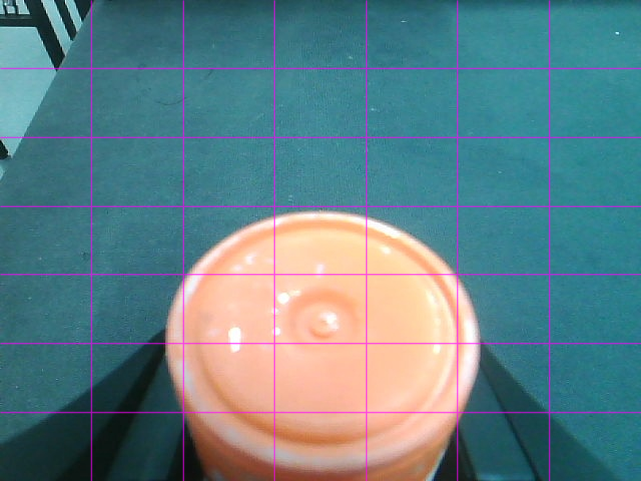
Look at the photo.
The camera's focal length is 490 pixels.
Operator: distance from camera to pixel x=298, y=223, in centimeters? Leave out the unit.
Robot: 9.1
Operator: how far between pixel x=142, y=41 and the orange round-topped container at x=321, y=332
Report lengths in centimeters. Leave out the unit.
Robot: 74.0
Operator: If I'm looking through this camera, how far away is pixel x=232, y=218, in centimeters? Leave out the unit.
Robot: 49.9
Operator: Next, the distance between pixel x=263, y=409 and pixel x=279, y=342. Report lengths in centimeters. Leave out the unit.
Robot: 1.0
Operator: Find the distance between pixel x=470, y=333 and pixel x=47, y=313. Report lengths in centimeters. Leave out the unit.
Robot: 43.1
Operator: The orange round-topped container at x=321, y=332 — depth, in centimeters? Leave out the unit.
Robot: 7.8
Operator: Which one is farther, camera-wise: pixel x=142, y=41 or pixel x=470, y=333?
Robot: pixel x=142, y=41
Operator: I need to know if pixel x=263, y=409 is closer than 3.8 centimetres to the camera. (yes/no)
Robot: no
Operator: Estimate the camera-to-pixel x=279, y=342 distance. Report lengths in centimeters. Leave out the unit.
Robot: 7.7
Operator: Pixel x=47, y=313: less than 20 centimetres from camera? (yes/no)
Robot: no
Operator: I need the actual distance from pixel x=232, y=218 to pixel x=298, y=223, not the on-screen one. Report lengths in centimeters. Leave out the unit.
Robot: 41.5
